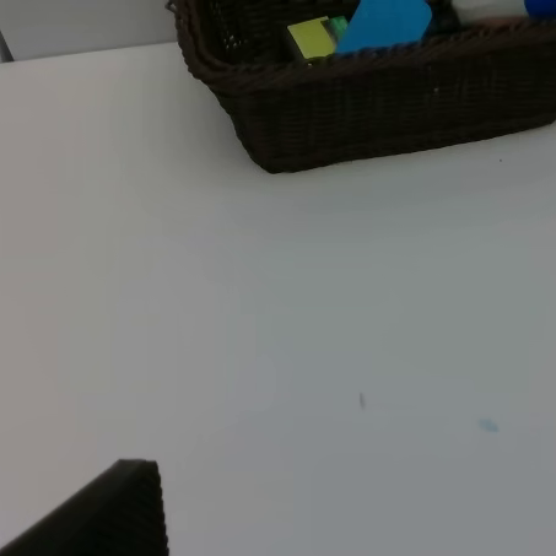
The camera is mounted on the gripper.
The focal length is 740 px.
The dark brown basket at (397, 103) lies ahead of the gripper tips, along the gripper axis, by 39.9 cm.
